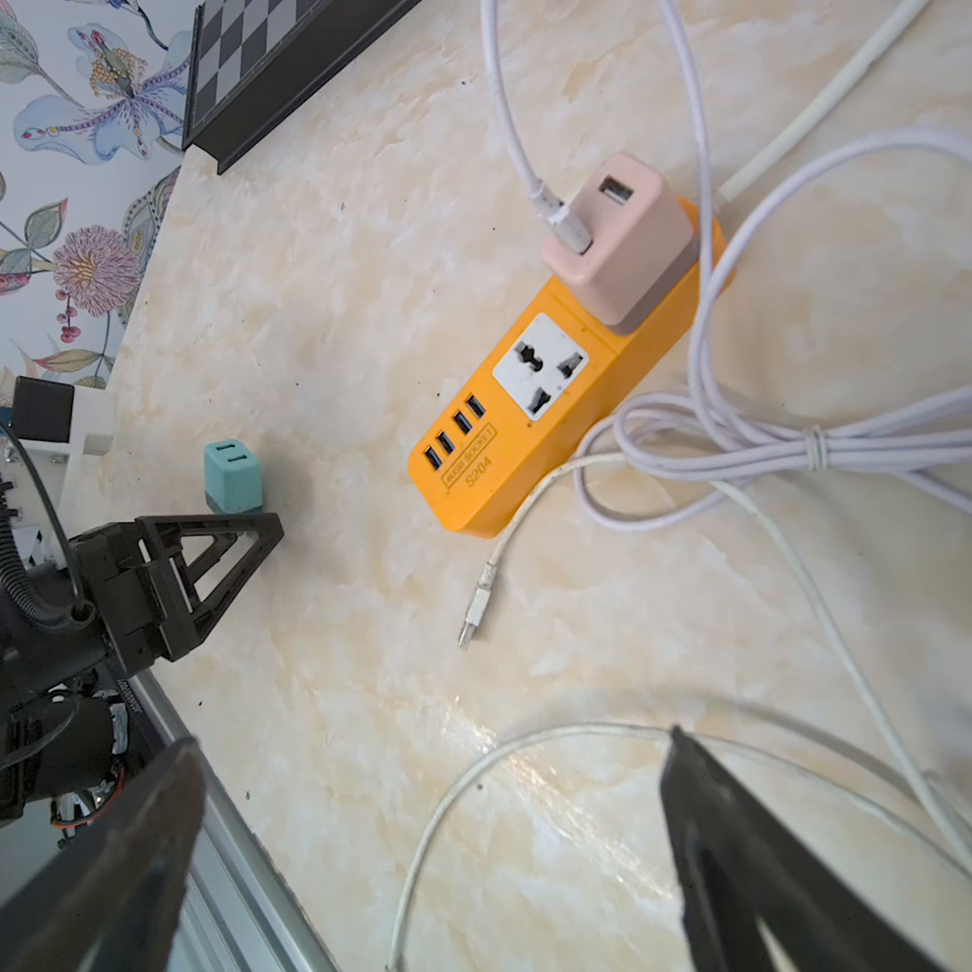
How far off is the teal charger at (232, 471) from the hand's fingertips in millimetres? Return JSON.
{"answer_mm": 284}
